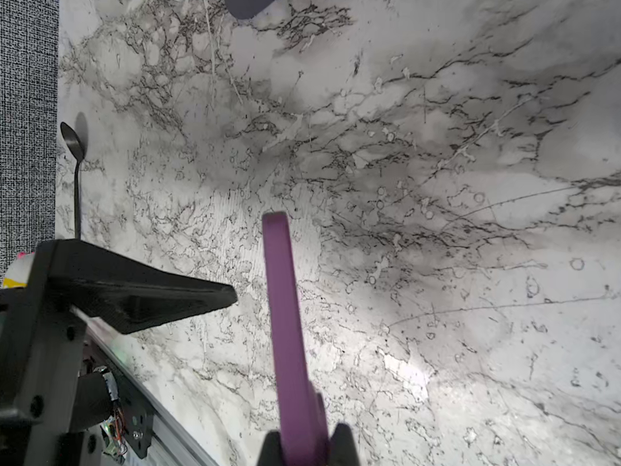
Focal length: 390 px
| shallower of the point at x=5, y=141 and the point at x=324, y=11 | point at x=324, y=11 |
| distance camera to the point at x=522, y=15 (cm) | 19.8 |
| depth reading for the point at x=537, y=286 (cm) | 20.1 |
| the point at x=226, y=30 depth value (cm) | 33.5 |
